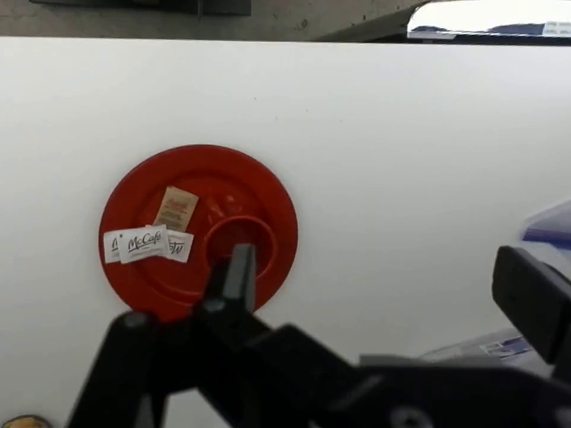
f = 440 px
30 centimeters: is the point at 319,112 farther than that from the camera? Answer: Yes
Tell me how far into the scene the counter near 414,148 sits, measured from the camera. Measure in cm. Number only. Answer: 63.1
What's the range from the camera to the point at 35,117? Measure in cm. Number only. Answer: 51.6
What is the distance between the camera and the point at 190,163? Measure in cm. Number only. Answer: 55.2
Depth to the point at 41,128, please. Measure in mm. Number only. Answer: 521
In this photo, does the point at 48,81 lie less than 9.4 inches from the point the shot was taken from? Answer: No
